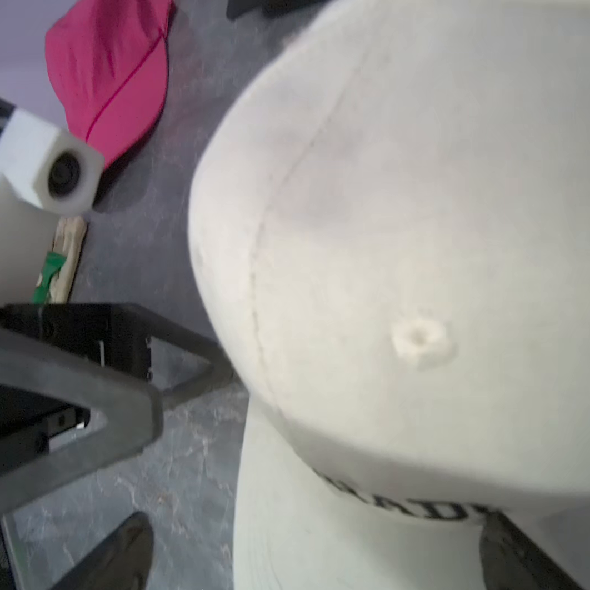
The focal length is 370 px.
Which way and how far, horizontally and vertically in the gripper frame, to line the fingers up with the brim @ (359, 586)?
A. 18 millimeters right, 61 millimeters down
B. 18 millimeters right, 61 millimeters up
A.

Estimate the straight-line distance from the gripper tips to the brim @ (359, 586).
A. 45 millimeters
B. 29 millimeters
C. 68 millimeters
C.

